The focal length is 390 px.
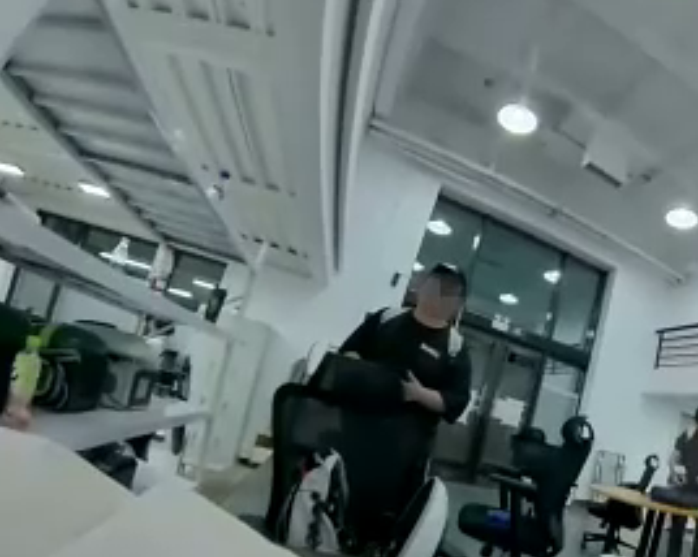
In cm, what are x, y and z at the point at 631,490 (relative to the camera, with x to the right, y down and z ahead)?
(247.9, 189.3, 256.5)

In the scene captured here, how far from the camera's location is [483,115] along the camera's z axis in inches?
246.99

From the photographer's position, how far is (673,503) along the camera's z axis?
6.422 ft

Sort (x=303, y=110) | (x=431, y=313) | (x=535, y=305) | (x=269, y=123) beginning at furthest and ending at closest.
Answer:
(x=535, y=305) > (x=269, y=123) > (x=303, y=110) > (x=431, y=313)

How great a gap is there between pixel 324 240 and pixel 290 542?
3.465m

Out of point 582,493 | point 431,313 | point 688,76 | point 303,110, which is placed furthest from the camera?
point 582,493

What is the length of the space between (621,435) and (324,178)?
20.014ft

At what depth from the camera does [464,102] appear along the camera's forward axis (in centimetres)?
625.2

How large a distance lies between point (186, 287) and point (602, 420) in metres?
6.922

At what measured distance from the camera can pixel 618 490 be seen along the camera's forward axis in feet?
8.139

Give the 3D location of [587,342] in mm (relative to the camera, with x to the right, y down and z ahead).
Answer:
(4124, 981, 6043)

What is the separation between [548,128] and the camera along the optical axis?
5385 millimetres

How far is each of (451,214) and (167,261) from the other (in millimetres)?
5545

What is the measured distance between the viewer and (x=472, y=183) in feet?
20.921

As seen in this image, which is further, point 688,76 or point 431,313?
point 688,76

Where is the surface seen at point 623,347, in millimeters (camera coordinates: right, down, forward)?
(4701, 1015, 5673)

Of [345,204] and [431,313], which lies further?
[345,204]

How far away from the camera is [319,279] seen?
18.884 feet

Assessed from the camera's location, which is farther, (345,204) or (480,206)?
(480,206)

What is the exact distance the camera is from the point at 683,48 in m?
3.598

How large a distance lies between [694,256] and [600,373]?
11.001ft

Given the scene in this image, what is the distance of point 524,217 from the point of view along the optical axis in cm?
629.1

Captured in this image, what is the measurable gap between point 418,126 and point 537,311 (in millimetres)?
3611
